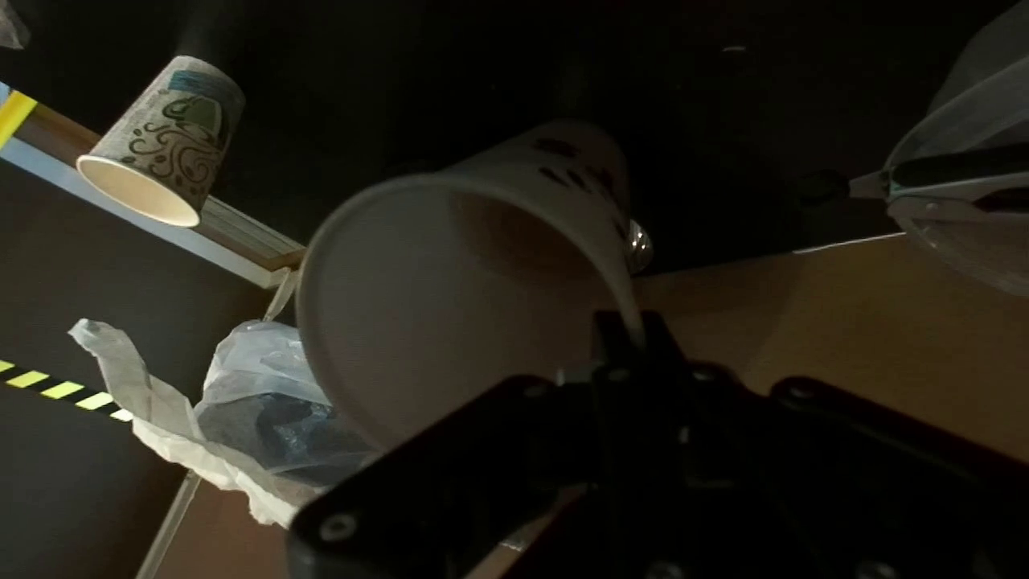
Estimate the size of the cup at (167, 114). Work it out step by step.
Actual size: about 12.8 cm
Opposite edges: (131, 207), (191, 57)
Size in the image = sqrt((191 - 131)^2 + (207 - 57)^2) = 162 px
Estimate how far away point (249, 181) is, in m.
0.648
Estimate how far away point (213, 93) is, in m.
0.466
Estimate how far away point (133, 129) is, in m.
0.427
